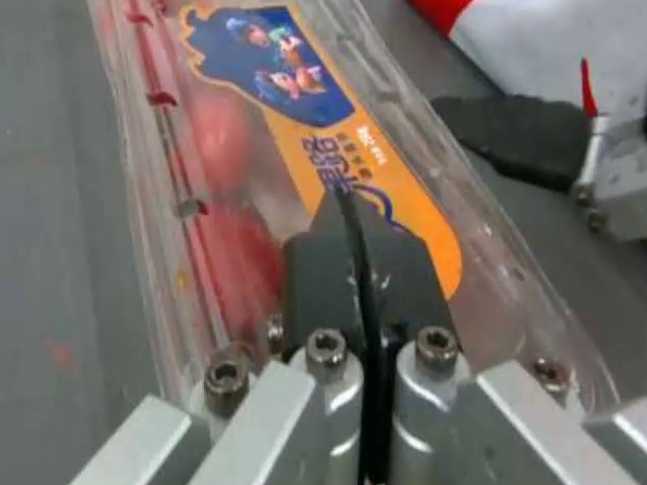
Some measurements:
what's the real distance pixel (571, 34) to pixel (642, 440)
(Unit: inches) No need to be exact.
8in
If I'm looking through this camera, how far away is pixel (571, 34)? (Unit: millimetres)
248mm
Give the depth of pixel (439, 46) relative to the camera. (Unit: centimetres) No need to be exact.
33cm
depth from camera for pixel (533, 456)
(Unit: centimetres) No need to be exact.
7cm
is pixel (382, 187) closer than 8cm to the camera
no
